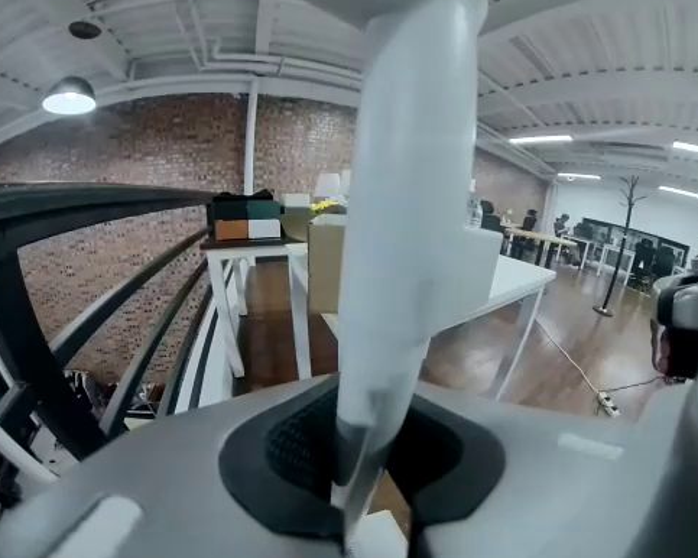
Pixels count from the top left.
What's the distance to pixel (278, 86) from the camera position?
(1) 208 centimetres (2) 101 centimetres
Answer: (1)
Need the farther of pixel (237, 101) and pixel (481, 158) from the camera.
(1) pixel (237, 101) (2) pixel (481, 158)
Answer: (2)
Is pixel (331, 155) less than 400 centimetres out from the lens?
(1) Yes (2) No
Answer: (1)
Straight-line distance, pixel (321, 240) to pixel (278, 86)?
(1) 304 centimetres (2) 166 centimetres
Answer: (1)
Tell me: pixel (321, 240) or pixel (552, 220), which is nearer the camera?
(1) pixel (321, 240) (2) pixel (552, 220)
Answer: (1)
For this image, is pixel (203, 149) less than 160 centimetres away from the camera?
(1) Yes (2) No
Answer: (2)
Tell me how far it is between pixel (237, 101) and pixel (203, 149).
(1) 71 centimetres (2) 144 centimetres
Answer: (1)
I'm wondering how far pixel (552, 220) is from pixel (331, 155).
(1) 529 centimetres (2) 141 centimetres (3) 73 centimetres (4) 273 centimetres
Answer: (1)
